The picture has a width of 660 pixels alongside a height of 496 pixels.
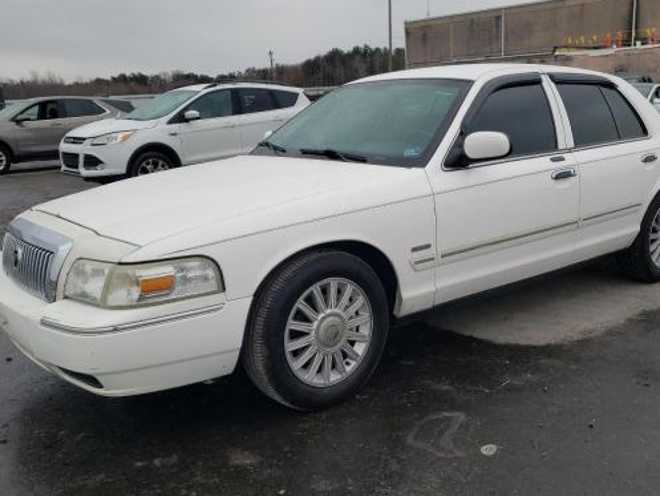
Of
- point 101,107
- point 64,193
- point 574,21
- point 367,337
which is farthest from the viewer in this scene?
point 574,21

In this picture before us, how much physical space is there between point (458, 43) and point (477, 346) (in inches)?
2615

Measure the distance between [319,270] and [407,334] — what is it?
1.44 meters

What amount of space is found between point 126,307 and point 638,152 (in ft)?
12.2

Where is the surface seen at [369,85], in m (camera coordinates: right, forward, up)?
(0.27, 4.73, 1.10)

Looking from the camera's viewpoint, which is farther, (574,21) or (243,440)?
(574,21)

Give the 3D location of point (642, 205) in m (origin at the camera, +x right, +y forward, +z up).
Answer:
(2.26, 4.93, 0.31)

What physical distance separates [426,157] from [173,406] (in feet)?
6.21

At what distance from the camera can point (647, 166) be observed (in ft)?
16.1

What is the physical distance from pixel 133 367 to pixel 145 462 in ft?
1.56

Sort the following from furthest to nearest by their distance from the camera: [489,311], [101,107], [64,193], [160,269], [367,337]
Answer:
[101,107] → [64,193] → [489,311] → [367,337] → [160,269]

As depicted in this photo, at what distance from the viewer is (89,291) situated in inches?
120

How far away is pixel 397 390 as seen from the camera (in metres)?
3.69

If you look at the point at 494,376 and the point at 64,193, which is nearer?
the point at 494,376

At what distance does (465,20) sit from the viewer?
215ft

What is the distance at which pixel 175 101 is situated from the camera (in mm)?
11127

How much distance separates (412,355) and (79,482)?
1975 millimetres

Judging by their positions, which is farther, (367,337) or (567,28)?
(567,28)

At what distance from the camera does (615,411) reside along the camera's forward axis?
10.9 feet

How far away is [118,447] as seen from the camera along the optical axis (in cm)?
328

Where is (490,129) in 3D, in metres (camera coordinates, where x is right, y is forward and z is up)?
(0.96, 4.10, 0.70)

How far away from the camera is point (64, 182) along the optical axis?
1350cm

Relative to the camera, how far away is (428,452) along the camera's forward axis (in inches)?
120
